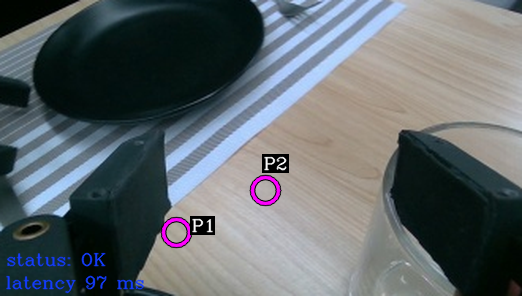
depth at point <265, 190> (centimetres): 23.2
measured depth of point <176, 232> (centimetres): 21.8
